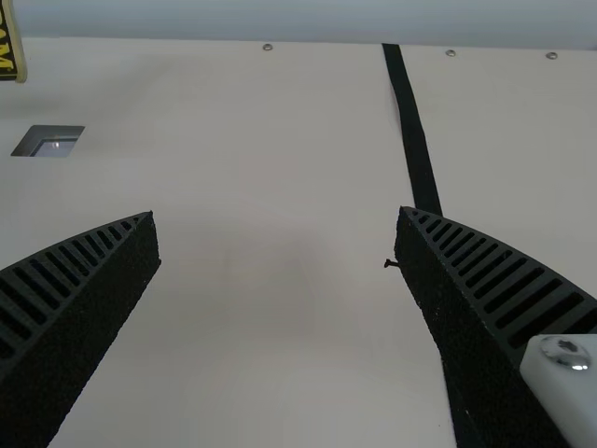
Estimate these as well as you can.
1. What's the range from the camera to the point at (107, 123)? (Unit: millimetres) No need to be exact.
417 mm
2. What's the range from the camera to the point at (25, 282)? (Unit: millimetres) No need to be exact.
82 mm
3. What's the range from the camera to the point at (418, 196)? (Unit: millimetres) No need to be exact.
353 mm
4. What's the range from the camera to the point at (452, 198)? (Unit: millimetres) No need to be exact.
352 mm
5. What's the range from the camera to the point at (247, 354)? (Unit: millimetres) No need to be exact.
262 mm
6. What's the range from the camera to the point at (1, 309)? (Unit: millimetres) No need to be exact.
73 mm
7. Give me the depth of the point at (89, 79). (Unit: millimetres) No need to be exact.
469 mm
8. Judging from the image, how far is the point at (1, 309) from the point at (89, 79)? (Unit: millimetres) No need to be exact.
493 mm
